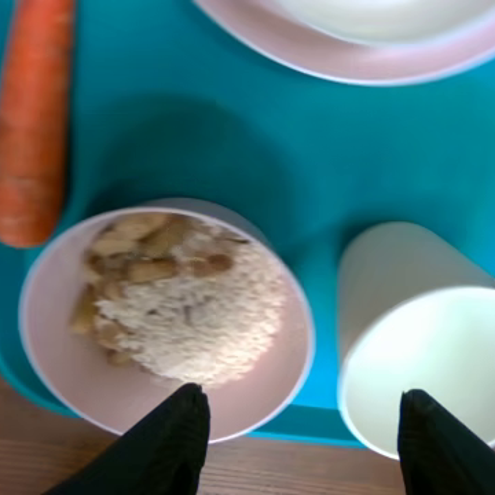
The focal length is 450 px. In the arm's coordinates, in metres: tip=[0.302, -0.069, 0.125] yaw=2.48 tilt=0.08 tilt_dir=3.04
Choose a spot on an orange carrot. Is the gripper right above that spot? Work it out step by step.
Orange carrot: pixel (24, 180)
Where the gripper would land: (287, 209)
Gap right in the picture ~ -0.105 m
Gap up in the picture ~ 0.022 m
Picture right, in the arm's axes = (cos(yaw), sin(yaw)) = (cos(2.48), sin(2.48)) = (-0.789, 0.614)
Picture up, in the arm's axes = (-sin(yaw), cos(yaw)) = (-0.614, -0.789)
Move = gap right * picture right + gap up * picture up = -0.105 * (-0.789, 0.614) + 0.022 * (-0.614, -0.789) = (0.069, -0.082) m
Target = tip + move = (0.302, -0.069) + (0.069, -0.082) = (0.371, -0.151) m
Distance to move = sqrt(0.069**2 + (-0.082)**2) = 0.107 m
Lined up (within 0.02 m)? 0.107 >= 0.02, so no
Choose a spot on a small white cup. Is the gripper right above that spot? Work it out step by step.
Small white cup: pixel (443, 336)
Where the gripper would land: (287, 209)
Gap right in the picture ~ 0.066 m
Gap up in the picture ~ -0.045 m
Picture right, in the arm's axes = (cos(yaw), sin(yaw)) = (cos(2.48), sin(2.48)) = (-0.789, 0.614)
Picture up, in the arm's axes = (-sin(yaw), cos(yaw)) = (-0.614, -0.789)
Move = gap right * picture right + gap up * picture up = 0.066 * (-0.789, 0.614) + (-0.045) * (-0.614, -0.789) = (-0.024, 0.076) m
Target = tip + move = (0.302, -0.069) + (-0.024, 0.076) = (0.278, 0.007) m
Distance to move = sqrt((-0.024)**2 + 0.076**2) = 0.080 m
Lined up (within 0.02 m)? 0.080 >= 0.02, so no
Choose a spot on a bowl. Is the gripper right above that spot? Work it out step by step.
Bowl: pixel (113, 393)
Where the gripper would land: (287, 209)
Gap right in the picture ~ -0.086 m
Gap up in the picture ~ -0.081 m
Picture right, in the arm's axes = (cos(yaw), sin(yaw)) = (cos(2.48), sin(2.48)) = (-0.789, 0.614)
Picture up, in the arm's axes = (-sin(yaw), cos(yaw)) = (-0.614, -0.789)
Move = gap right * picture right + gap up * picture up = -0.086 * (-0.789, 0.614) + (-0.081) * (-0.614, -0.789) = (0.118, 0.011) m
Target = tip + move = (0.302, -0.069) + (0.118, 0.011) = (0.420, -0.058) m
Distance to move = sqrt(0.118**2 + 0.011**2) = 0.119 m
Lined up (within 0.02 m)? 0.119 >= 0.02, so no
